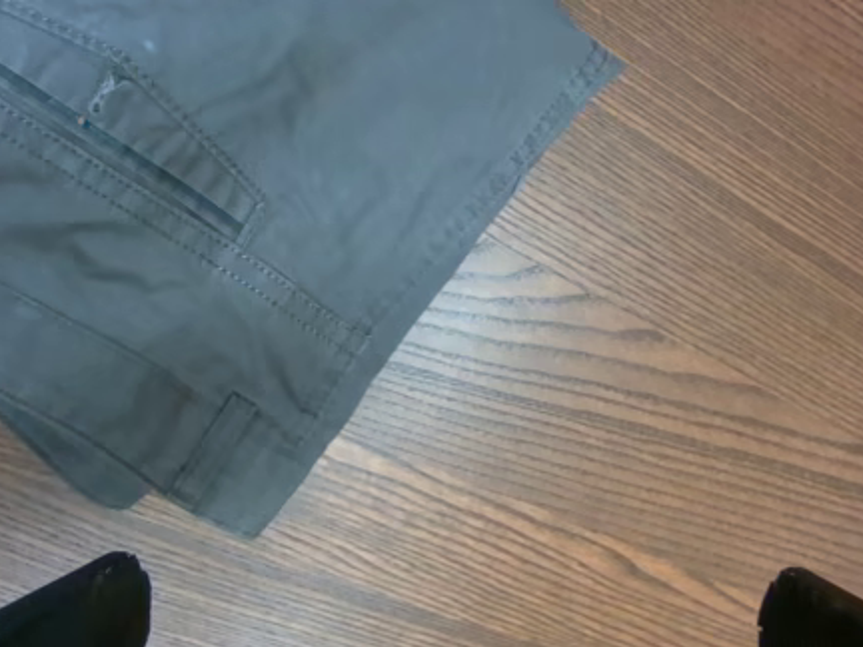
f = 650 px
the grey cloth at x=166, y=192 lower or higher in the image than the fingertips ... higher
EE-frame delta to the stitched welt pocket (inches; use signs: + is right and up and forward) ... [-5.2, 2.1, 6.4]
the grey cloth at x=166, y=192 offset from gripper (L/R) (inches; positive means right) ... -4.1
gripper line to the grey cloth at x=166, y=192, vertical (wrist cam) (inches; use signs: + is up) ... 1.0
